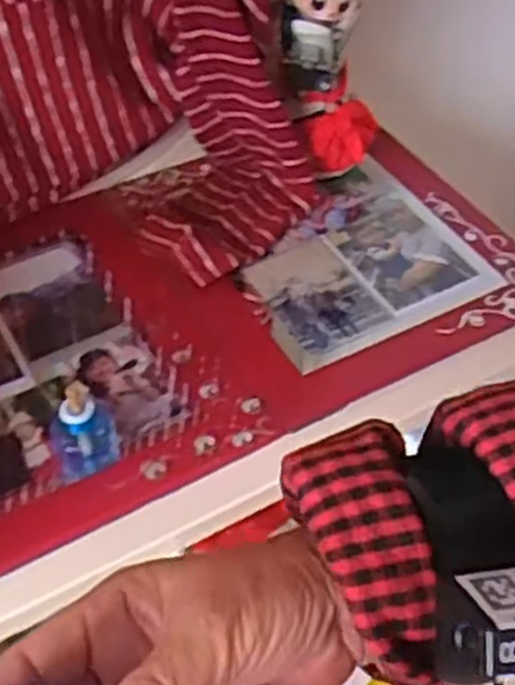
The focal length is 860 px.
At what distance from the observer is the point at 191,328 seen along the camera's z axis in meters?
0.711

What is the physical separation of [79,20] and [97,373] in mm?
284

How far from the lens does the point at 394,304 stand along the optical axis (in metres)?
0.730

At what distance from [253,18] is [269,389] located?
30.8 cm

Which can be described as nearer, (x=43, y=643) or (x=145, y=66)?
(x=43, y=643)

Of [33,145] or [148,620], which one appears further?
[33,145]

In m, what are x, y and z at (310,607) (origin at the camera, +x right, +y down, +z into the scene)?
(0.017, 0.085, 0.279)

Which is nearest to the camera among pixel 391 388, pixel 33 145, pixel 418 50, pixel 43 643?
pixel 43 643

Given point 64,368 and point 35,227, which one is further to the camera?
point 35,227

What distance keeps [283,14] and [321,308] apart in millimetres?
254

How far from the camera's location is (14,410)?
66.4cm

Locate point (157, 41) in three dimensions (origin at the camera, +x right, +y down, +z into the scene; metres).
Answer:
(-0.085, -0.256, 0.727)

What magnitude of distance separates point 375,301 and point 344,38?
0.768 ft

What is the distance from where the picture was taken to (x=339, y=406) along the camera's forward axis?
667 millimetres

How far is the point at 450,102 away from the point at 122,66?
72.4cm

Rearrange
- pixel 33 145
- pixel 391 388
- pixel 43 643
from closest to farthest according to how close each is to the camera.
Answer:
1. pixel 43 643
2. pixel 391 388
3. pixel 33 145

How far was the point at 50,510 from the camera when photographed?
0.604 m

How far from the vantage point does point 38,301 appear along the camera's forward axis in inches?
29.18

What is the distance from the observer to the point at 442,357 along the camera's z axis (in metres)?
0.694

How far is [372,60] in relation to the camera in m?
1.125

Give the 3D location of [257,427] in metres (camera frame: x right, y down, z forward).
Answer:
(0.000, 0.064, 0.654)

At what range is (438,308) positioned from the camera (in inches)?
28.69

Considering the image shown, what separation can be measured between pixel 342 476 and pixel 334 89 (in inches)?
21.89
